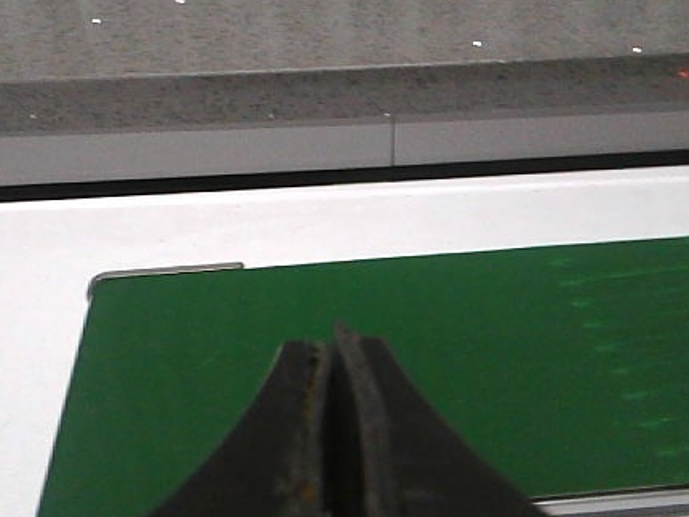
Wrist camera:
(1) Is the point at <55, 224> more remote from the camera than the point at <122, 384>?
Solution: yes
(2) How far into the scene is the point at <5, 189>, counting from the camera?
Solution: 59.2cm
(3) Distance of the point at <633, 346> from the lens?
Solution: 35.3cm
